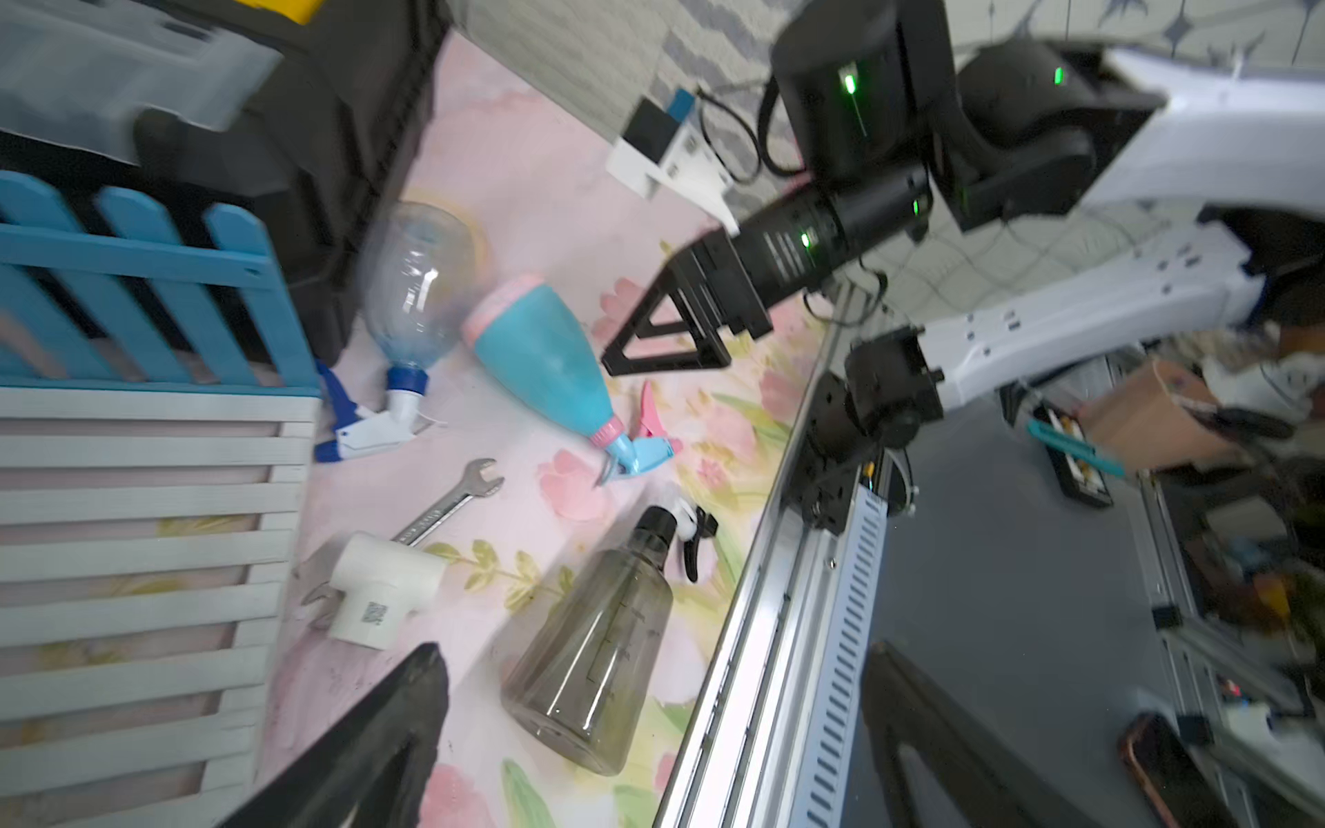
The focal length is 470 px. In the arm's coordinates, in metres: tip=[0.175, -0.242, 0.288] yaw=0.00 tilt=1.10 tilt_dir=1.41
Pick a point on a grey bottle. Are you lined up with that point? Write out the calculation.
Grey bottle: at (573, 691)
Spot straight below the gripper: (539, 720)
Offset right in the image ~ 0.017 m
Offset up in the image ~ 0.013 m
Image right, in the arm's axes = (cos(yaw), sin(yaw)) = (cos(0.00), sin(0.00)) = (1.000, 0.000)
Image up, in the arm's axes = (-sin(yaw), cos(yaw)) = (0.000, 1.000)
Move = offset right * image right + offset up * image up = 0.017 * (1.000, 0.000) + 0.013 * (0.000, 1.000) = (0.017, 0.013) m
Goal = tip + move = (0.175, -0.242) + (0.017, 0.013) = (0.192, -0.229) m
Length of the move = sqrt(0.017**2 + 0.013**2) = 0.021 m
Lined up (within 0.02 m)? 0.021 >= 0.02, so no
